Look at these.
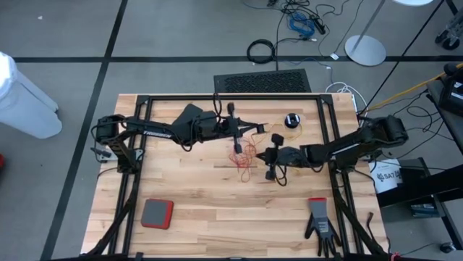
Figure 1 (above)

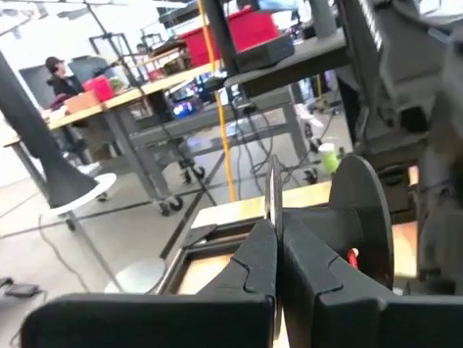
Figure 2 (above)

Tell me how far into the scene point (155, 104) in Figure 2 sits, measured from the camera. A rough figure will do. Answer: around 2.7 metres
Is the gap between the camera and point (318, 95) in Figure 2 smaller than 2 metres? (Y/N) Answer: N
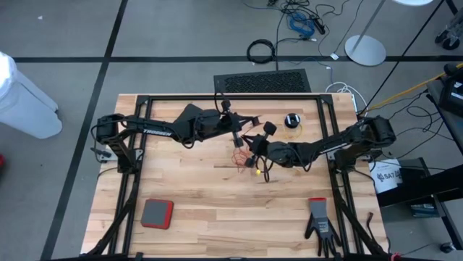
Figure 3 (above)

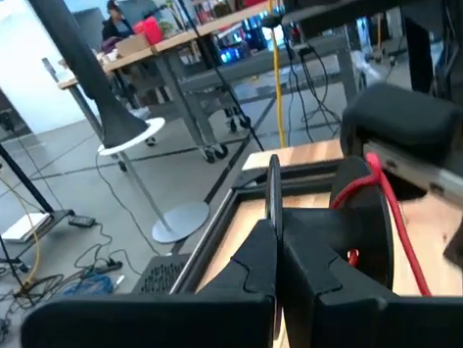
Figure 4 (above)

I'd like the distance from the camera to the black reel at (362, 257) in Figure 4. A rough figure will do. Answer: around 0.1 metres
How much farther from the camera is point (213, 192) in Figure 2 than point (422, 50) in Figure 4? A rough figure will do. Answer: 1.6 metres
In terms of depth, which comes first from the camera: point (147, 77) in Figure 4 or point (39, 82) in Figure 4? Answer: point (147, 77) in Figure 4
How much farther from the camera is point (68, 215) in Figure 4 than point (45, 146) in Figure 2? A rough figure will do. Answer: 1.0 metres
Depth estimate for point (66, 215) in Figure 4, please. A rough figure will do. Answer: around 2.6 metres
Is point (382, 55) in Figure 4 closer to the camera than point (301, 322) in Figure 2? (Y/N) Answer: N
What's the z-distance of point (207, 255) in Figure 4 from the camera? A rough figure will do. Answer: around 0.5 metres
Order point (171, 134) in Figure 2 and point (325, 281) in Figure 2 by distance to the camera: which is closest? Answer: point (325, 281) in Figure 2
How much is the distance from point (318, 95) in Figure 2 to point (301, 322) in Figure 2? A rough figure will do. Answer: around 3.8 metres
